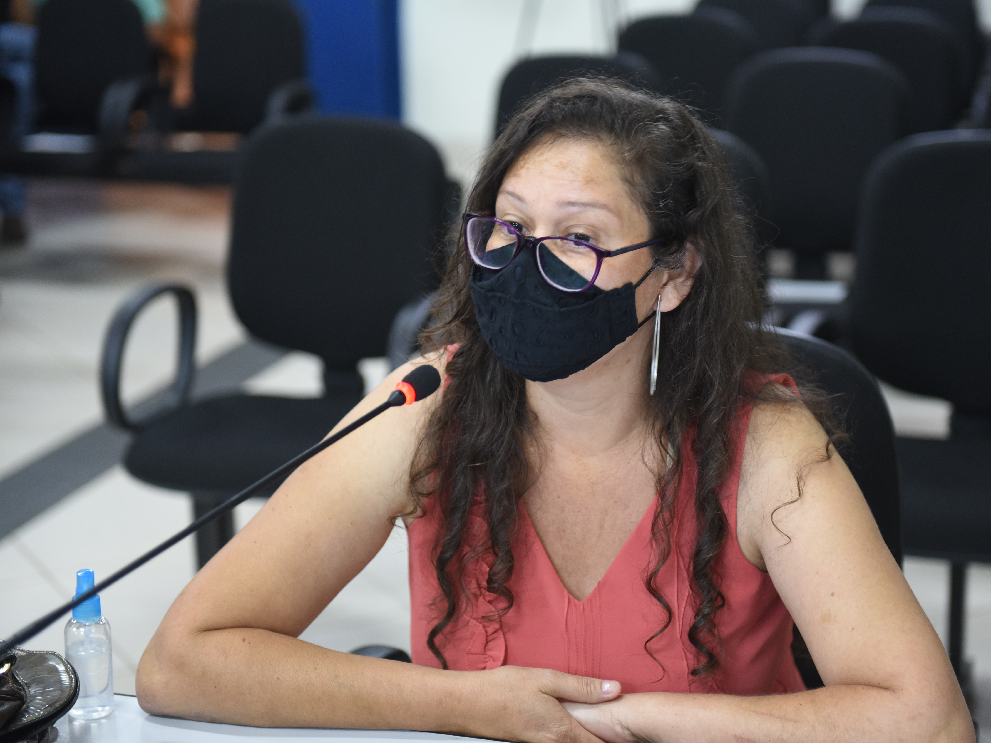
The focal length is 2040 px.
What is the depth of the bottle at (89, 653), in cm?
156.5
